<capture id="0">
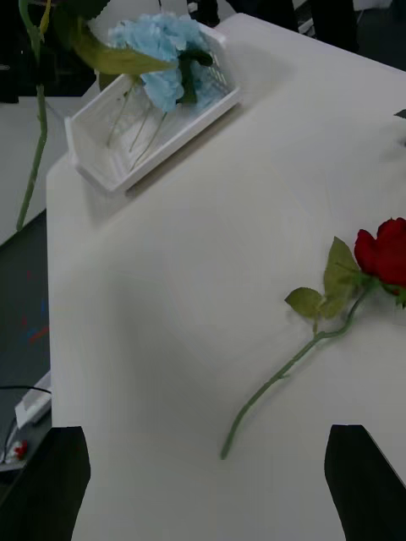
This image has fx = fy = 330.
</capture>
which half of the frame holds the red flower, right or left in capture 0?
right
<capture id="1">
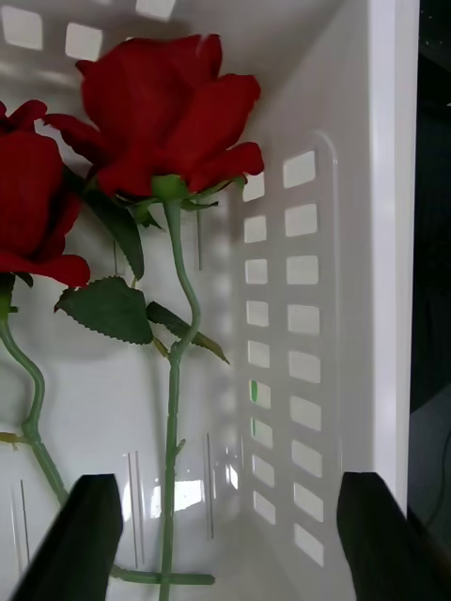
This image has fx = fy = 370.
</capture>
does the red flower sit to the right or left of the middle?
left
